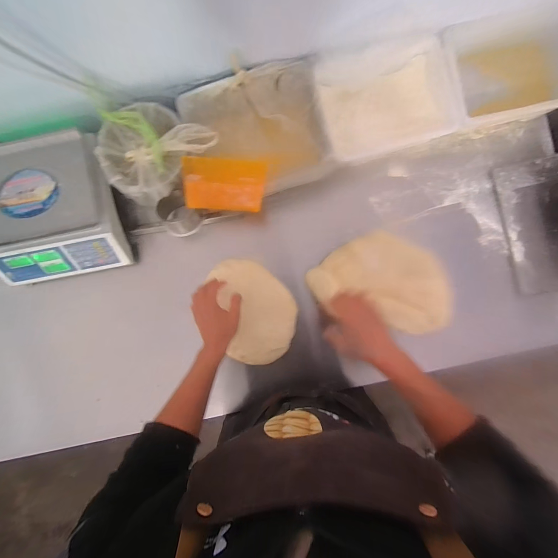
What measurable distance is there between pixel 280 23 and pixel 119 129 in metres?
0.421

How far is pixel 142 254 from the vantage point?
2.561ft

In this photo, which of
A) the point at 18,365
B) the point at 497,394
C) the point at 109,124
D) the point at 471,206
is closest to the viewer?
the point at 109,124

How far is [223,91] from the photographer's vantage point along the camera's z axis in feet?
2.032

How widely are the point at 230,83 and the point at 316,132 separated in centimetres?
23.1

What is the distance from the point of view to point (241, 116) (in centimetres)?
65.8

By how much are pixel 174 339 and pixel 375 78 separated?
1.485 meters

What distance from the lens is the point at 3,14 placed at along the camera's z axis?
42.2 cm

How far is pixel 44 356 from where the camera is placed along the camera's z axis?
44.88 inches

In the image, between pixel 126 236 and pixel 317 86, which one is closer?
pixel 317 86

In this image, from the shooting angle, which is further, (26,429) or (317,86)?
(26,429)

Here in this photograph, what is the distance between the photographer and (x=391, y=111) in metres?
0.705

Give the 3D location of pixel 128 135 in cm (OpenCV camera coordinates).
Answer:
(-34.7, -33.1, 61.4)

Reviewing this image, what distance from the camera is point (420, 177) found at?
72.3 cm

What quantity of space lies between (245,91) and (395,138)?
40.3 centimetres

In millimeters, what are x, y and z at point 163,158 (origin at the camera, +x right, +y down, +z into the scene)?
(-266, -279, 613)

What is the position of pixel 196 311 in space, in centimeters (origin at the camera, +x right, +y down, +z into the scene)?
(-18.2, 7.1, 58.8)

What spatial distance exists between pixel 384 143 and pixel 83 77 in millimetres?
706

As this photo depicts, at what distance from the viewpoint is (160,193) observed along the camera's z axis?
2.053 ft

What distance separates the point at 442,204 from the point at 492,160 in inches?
6.92

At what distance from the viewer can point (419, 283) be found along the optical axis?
61.6cm

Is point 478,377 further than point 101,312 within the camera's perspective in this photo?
Yes

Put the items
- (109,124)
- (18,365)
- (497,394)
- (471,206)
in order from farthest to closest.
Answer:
(497,394) > (18,365) > (471,206) > (109,124)
